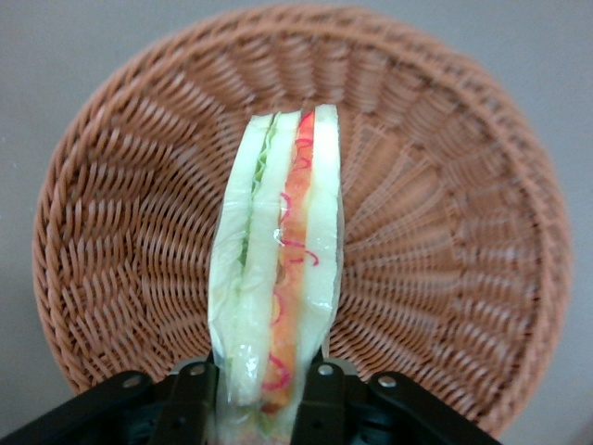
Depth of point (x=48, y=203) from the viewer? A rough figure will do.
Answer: 0.19 m
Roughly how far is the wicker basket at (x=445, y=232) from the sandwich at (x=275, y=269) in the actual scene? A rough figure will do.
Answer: 0.14 m
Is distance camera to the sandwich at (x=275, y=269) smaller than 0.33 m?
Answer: yes
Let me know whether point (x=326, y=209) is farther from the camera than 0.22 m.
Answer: no
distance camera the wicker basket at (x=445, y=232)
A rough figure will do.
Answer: 0.23 m
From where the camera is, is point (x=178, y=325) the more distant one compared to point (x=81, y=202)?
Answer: yes
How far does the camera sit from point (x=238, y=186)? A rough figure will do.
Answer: 0.15 m
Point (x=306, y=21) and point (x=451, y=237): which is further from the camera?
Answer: point (x=451, y=237)
